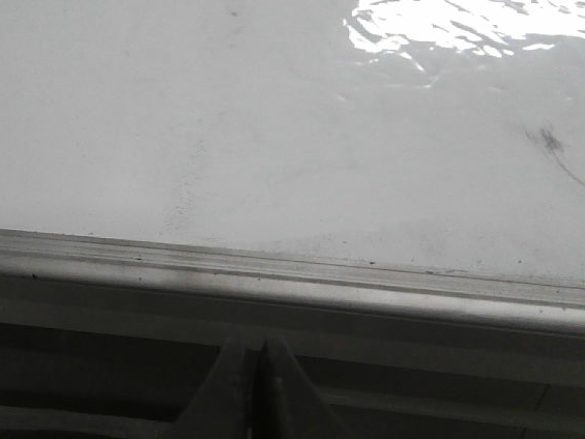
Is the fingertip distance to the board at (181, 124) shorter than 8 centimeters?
nope

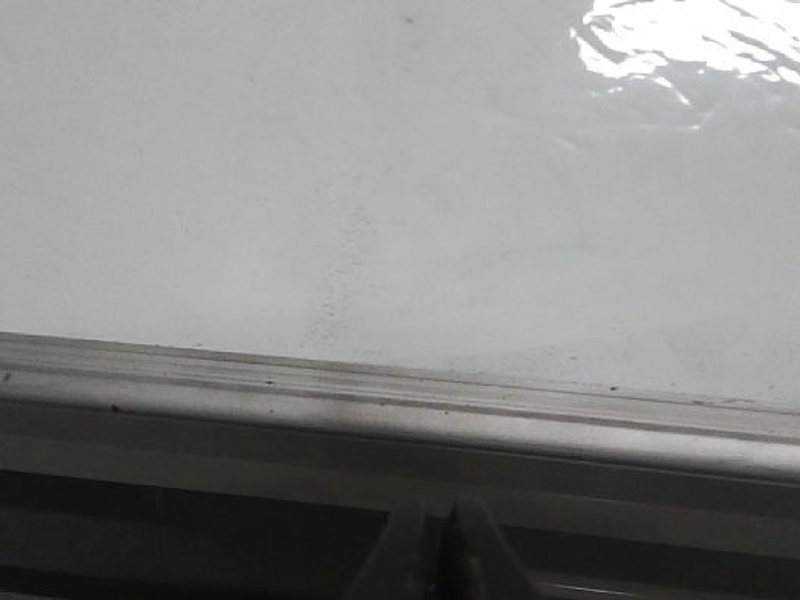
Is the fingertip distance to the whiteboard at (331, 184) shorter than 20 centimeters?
yep

